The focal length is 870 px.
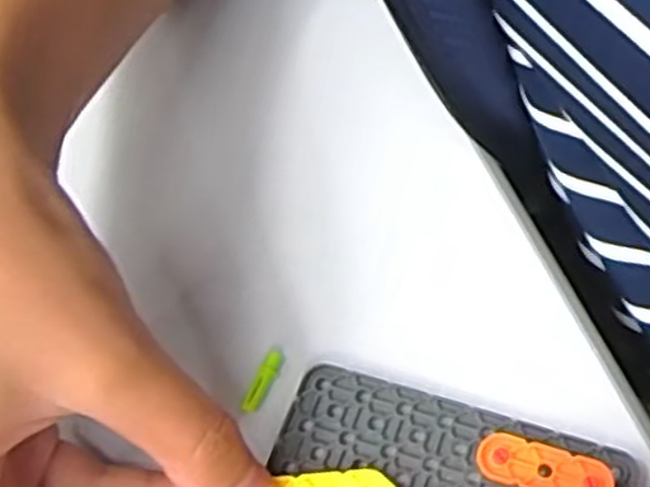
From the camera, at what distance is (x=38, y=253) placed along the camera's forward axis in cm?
21.7

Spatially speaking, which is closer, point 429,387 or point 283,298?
point 429,387

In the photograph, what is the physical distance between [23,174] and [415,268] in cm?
11.6

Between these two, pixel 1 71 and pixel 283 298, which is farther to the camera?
pixel 283 298

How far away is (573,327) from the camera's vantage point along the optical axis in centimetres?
25.4

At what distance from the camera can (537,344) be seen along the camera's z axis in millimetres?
256

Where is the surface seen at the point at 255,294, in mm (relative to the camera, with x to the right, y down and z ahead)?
(-20, 16, 286)

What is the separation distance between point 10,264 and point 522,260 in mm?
141

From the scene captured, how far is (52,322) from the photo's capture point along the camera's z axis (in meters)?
0.214

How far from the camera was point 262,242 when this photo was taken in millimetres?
294

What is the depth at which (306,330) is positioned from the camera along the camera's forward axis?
0.914ft

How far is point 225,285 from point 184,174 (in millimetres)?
45

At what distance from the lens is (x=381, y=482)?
0.242 m

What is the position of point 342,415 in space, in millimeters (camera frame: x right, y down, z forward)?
(6, 50, 259)

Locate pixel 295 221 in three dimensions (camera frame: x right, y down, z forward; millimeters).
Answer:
(-8, -8, 296)

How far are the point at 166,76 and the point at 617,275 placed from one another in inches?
7.05

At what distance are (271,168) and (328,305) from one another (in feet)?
0.179

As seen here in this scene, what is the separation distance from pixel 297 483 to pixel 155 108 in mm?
150

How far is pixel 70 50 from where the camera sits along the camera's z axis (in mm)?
258

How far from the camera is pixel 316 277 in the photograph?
28.7cm
